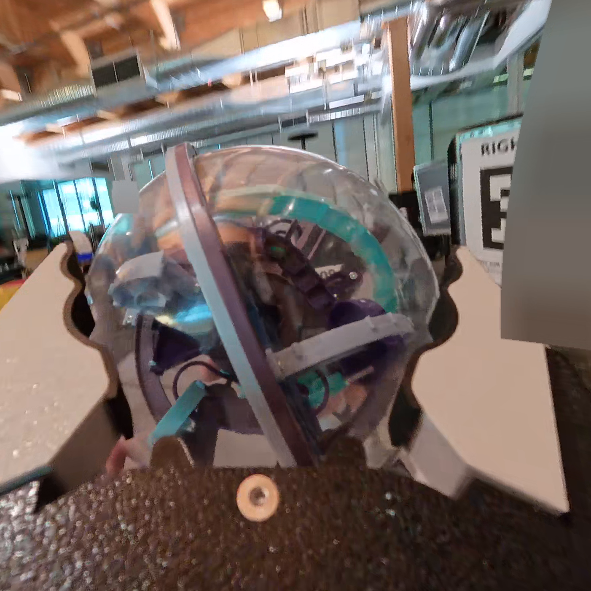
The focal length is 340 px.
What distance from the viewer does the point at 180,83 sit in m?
3.493

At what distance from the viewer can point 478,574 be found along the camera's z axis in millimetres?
49

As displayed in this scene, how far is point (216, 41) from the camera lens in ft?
10.355

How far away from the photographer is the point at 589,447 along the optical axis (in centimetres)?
7.0

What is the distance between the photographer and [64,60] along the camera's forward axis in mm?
3493

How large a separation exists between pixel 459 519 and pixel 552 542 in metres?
0.015

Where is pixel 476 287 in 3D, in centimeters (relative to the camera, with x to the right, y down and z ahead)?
(5.2, -0.4, 10.6)

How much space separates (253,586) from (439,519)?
27 millimetres

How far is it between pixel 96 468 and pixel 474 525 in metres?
0.065

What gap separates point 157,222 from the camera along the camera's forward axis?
114 mm

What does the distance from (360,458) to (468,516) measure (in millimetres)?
16

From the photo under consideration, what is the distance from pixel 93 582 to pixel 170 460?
1.7 centimetres

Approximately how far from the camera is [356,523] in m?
0.052

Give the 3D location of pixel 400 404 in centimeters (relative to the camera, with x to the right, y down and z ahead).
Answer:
(2.2, 2.3, 7.9)

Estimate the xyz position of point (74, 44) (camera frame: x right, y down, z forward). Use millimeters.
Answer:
(-2705, -3073, 3576)

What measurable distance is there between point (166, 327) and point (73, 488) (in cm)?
5.7

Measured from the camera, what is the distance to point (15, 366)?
70 millimetres

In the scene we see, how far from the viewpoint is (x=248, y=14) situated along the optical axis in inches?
138.38
